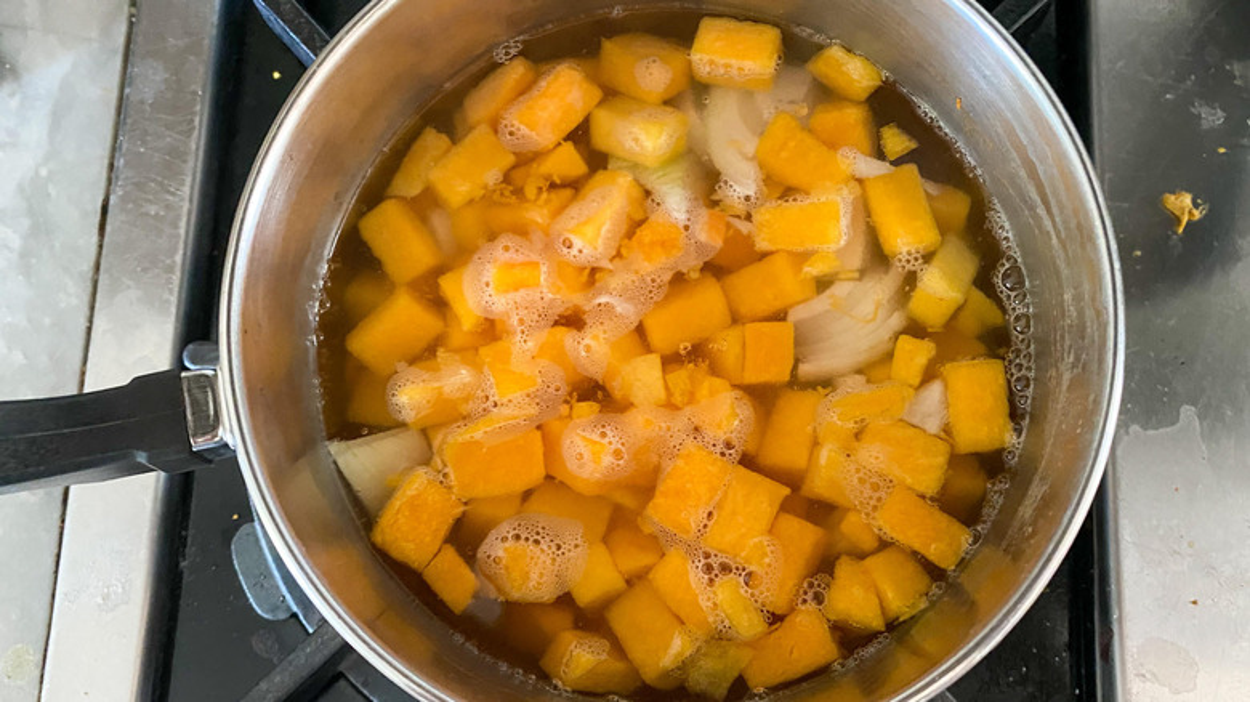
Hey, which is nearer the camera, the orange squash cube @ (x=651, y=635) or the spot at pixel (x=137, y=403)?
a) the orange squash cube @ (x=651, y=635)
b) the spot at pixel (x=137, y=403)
b
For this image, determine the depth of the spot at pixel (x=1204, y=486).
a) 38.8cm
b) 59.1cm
a
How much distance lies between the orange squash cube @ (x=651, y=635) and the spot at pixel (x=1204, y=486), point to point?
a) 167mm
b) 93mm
a
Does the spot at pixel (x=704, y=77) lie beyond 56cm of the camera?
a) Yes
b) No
b
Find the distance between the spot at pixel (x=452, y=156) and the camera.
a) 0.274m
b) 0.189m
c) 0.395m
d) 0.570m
c
